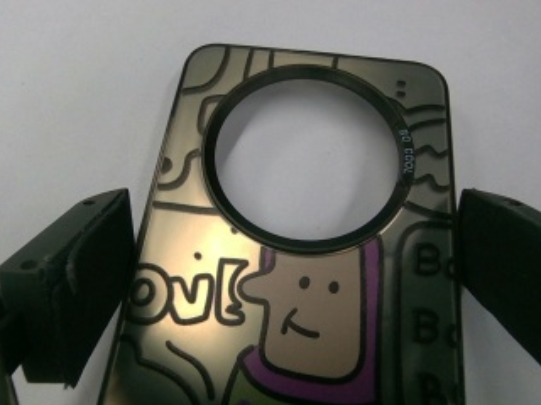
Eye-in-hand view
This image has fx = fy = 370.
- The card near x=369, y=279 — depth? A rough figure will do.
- 0.09 metres
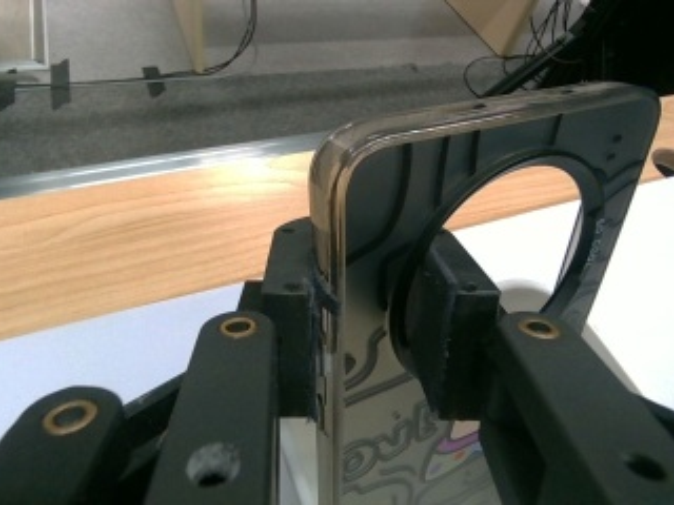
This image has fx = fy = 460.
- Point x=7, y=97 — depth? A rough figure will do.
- 1.20 metres
